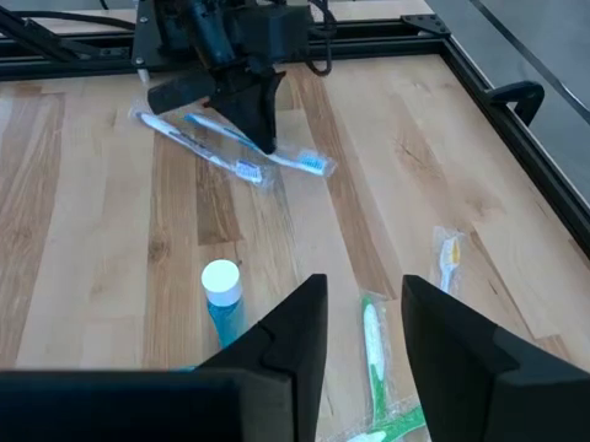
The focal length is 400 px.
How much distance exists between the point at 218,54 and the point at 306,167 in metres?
0.141

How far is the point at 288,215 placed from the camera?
0.388 metres

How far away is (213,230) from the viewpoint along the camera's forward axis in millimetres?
377

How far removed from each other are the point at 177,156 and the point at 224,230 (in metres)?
0.115

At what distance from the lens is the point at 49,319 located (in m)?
0.323

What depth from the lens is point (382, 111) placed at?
19.36 inches

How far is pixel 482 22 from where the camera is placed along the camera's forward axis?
249.1 cm

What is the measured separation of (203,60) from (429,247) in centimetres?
26.4

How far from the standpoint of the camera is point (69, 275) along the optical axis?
0.348 m

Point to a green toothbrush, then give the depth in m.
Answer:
(370, 356), 0.296 m

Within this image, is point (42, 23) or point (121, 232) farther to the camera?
point (42, 23)

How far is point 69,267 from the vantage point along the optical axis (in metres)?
0.353

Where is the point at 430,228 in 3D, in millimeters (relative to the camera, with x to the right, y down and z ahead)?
(132, 8, 378)

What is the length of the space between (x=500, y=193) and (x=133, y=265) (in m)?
0.367

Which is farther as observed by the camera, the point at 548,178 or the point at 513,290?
the point at 548,178

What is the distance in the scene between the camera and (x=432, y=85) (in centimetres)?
52.8

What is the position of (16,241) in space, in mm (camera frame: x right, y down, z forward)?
(-243, 18, 369)

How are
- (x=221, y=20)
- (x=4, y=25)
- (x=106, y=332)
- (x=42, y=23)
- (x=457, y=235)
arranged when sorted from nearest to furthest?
(x=106, y=332) < (x=221, y=20) < (x=457, y=235) < (x=4, y=25) < (x=42, y=23)
